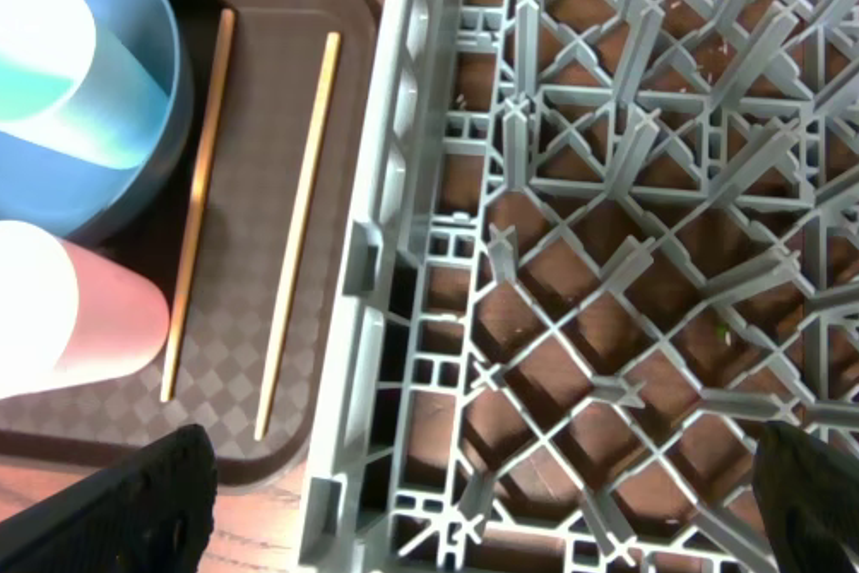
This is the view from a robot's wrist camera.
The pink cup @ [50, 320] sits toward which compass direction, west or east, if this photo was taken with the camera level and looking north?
west
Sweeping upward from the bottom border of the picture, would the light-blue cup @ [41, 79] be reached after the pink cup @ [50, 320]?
yes
